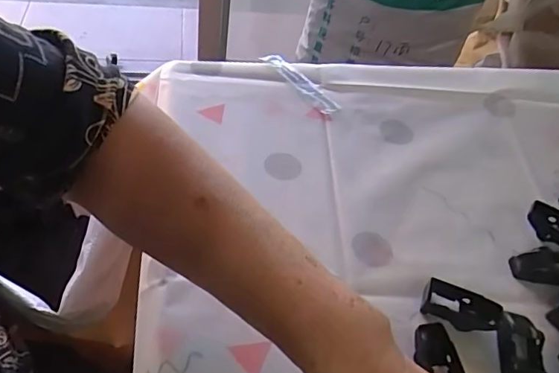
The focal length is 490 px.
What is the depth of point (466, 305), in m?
0.34
